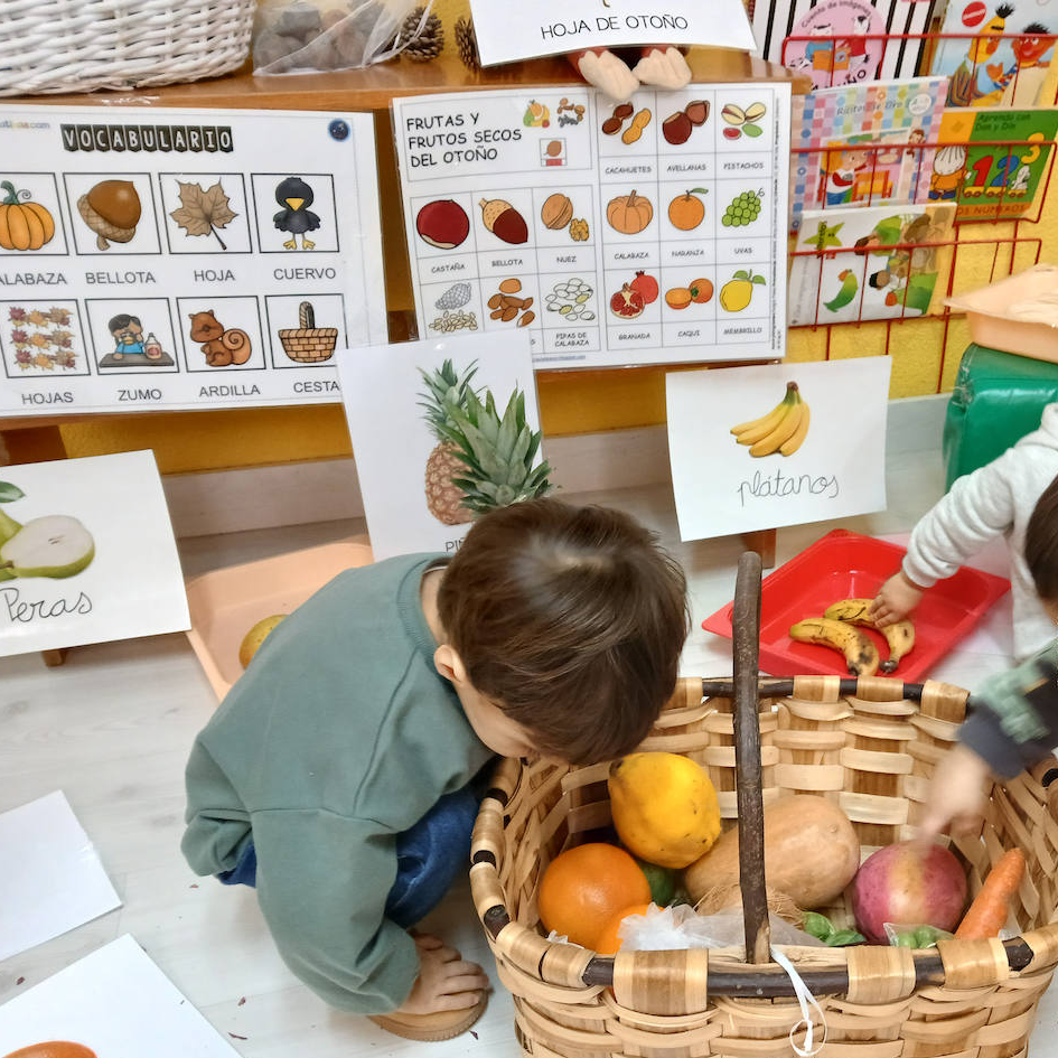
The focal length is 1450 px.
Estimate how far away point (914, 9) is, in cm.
159.8
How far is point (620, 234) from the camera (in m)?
1.477
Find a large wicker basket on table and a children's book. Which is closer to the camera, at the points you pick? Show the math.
Large wicker basket on table: pixel (742, 989), depth ≈ 101.8 cm
Children's book: pixel (869, 263), depth ≈ 175.3 cm
Depths: 101.8 < 175.3
Closer to the camera: large wicker basket on table
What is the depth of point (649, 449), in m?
1.848
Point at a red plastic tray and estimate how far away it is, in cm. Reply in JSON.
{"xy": [860, 579], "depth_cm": 169.6}
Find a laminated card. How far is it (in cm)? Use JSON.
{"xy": [600, 221], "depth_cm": 146.7}
